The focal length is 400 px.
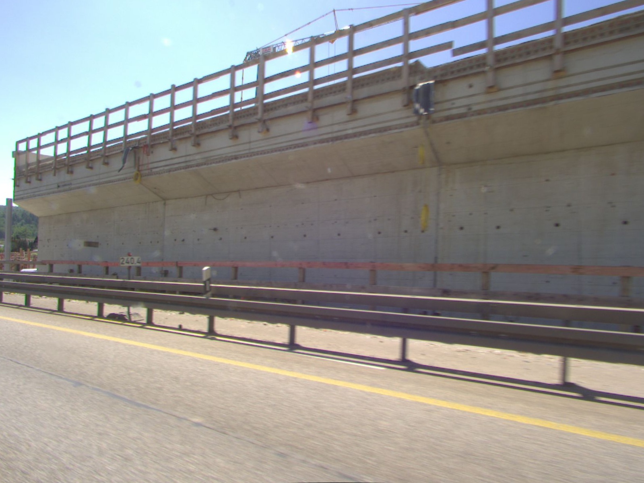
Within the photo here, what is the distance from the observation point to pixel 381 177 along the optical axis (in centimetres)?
996

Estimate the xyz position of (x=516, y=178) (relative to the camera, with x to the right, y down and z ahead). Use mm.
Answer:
(4108, -1289, 8225)

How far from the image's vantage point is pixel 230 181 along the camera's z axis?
12.4m

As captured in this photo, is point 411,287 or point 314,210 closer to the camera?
point 411,287

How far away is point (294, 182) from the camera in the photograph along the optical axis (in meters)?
11.4

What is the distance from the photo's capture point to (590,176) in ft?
24.6

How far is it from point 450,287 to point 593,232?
9.76 ft

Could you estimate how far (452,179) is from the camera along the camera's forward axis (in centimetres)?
896

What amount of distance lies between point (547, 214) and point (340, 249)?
494 cm

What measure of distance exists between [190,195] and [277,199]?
155 inches

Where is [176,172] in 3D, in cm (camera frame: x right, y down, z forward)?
(-463, -209, 1279)

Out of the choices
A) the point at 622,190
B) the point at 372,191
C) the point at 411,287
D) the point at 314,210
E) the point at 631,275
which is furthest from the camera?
the point at 314,210

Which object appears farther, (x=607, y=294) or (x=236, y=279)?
(x=236, y=279)

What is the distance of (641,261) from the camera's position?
701 cm

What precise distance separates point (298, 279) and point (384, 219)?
261cm

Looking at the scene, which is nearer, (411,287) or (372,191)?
(411,287)

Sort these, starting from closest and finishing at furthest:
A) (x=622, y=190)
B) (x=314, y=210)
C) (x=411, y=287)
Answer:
(x=622, y=190), (x=411, y=287), (x=314, y=210)

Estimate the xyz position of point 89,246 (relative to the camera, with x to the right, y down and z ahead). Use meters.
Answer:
(-10.26, 0.20, 17.85)

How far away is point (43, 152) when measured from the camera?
58.9 feet

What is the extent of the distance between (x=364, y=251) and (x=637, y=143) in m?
5.95

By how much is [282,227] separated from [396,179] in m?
3.75

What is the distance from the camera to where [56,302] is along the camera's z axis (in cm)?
1255

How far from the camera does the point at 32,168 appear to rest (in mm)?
18781
